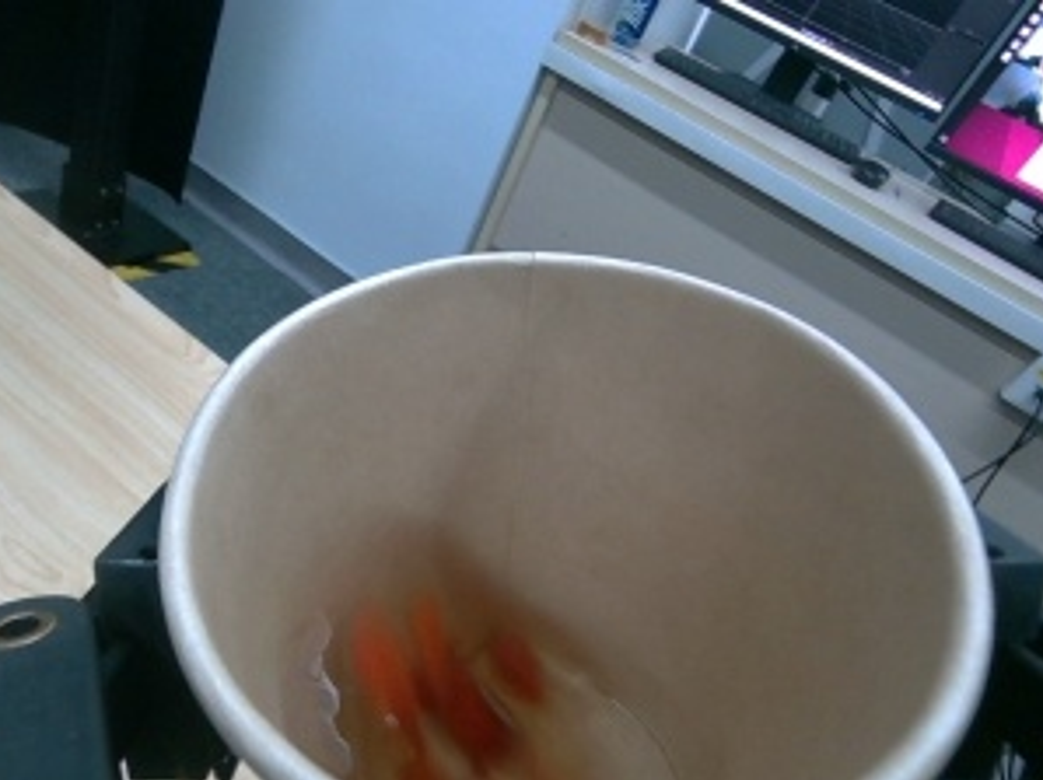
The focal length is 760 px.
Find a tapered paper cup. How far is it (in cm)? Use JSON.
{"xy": [568, 540], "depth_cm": 12.4}
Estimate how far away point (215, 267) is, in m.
1.708
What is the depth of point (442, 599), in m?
0.129
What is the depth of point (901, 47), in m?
1.407
